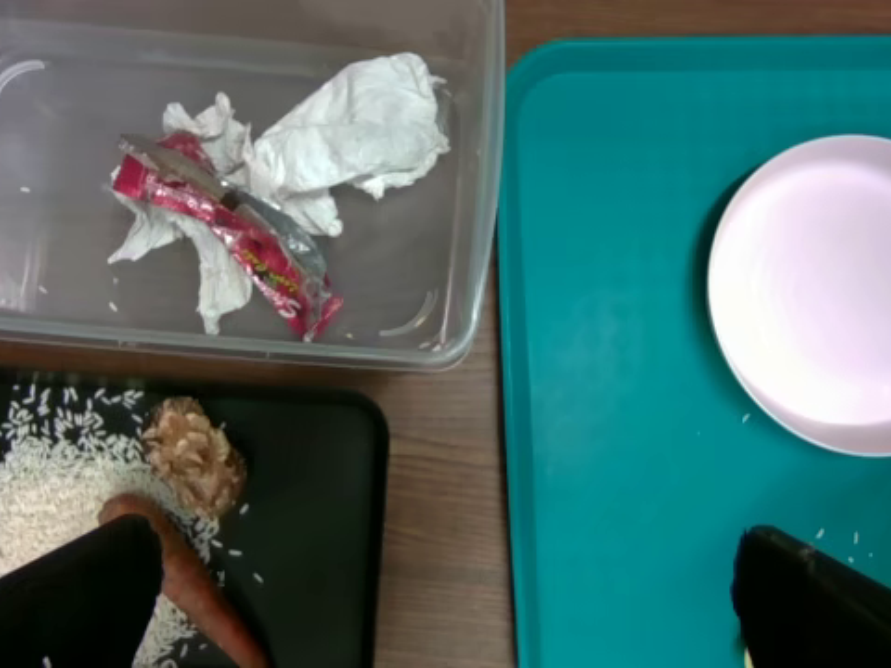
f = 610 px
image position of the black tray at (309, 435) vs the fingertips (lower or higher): Higher.
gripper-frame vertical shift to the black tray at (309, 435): Down 0.13 m.
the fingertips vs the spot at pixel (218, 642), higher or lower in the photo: Higher.
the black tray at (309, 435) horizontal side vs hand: Left.
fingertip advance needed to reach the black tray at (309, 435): 0.21 m.
